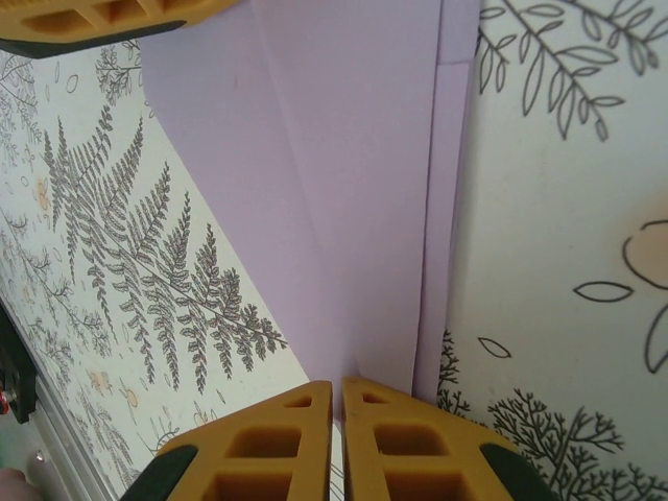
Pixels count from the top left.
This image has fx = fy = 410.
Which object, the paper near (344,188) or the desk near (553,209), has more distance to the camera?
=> The paper is further away.
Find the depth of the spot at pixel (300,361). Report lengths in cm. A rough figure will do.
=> Somewhere near 10cm.
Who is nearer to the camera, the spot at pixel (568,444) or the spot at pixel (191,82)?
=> The closer one is the spot at pixel (568,444).
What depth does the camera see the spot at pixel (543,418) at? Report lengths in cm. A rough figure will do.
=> Somewhere near 7cm.
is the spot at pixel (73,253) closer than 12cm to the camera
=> No
